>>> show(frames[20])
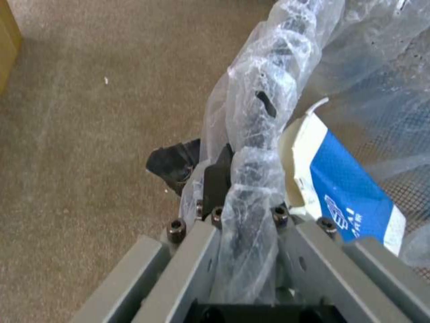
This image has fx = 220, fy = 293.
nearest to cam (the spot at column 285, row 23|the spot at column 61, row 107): spot at column 285, row 23
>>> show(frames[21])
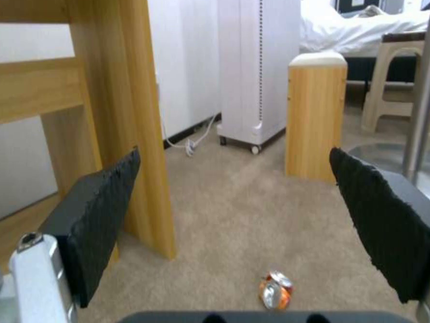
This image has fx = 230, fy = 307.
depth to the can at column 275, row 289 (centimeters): 58
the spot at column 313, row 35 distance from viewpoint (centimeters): 209
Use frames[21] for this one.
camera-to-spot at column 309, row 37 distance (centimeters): 211
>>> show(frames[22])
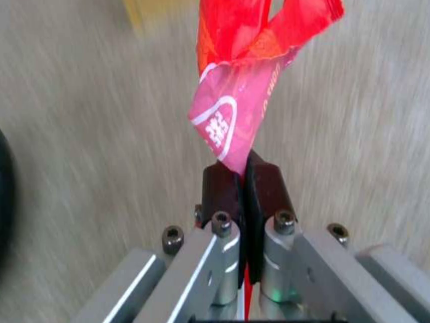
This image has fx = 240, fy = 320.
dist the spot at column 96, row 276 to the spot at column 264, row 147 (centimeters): 23
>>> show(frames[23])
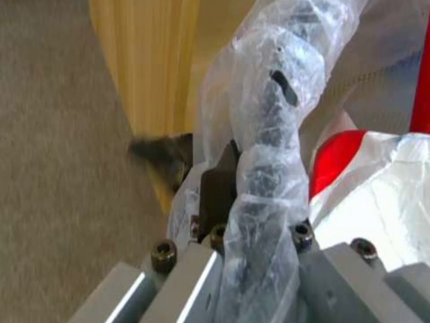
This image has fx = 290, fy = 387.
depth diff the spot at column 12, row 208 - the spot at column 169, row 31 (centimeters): 12
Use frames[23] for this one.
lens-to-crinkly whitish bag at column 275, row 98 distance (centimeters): 11
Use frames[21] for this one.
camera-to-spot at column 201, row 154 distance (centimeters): 144
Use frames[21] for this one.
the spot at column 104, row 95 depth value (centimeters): 73
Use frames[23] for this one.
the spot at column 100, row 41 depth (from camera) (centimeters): 60
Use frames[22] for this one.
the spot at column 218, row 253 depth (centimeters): 8
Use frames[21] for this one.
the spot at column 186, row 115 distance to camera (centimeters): 169
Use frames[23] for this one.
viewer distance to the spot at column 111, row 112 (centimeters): 53
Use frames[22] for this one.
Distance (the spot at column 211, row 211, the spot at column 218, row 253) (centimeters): 2
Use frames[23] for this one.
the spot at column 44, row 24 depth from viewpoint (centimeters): 61
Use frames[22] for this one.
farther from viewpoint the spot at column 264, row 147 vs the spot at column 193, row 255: spot at column 264, row 147
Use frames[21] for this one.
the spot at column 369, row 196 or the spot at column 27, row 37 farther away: spot at column 27, row 37
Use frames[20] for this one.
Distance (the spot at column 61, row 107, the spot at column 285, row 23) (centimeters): 46
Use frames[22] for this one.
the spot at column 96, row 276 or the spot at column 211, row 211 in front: spot at column 211, row 211
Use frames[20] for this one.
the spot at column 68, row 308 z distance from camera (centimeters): 29
